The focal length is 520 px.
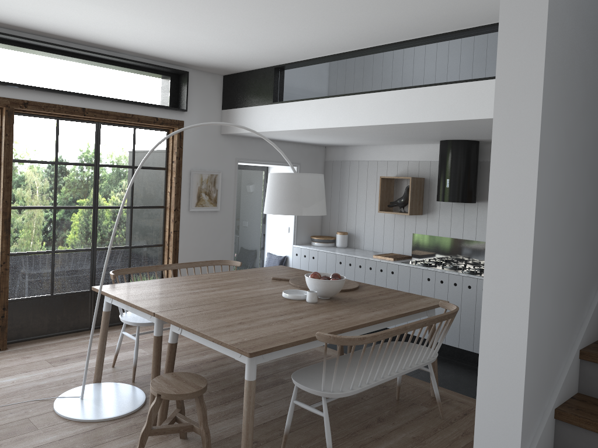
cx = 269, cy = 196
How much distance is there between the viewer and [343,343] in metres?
2.76

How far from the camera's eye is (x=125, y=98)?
5425 mm

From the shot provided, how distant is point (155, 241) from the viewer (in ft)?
19.0

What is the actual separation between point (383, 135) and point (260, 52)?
155 centimetres

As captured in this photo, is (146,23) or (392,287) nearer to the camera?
(146,23)

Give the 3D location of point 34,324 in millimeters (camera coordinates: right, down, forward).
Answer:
(-2245, 1223, 4936)

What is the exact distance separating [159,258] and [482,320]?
4.35 m

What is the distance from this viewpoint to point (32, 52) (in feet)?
15.7

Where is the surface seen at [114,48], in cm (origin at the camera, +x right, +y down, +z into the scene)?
(-151, -144, 502)

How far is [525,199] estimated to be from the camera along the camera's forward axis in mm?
1903

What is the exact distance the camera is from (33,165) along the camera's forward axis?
4853 mm

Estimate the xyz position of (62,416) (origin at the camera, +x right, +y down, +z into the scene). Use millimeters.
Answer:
(-1365, 1460, 3413)

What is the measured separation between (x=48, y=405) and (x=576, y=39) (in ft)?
12.4

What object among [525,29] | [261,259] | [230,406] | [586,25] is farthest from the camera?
[261,259]

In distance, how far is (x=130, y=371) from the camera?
426 centimetres

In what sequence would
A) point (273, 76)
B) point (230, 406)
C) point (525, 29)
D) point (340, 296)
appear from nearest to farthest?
point (525, 29) → point (230, 406) → point (340, 296) → point (273, 76)

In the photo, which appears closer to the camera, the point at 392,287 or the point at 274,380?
the point at 274,380

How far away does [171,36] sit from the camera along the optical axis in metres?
4.51

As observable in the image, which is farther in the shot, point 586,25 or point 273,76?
point 273,76

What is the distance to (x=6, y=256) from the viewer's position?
4.59 meters

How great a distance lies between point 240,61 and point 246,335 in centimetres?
329

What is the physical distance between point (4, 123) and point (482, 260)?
5.04 m

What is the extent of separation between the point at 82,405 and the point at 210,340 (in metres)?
1.37
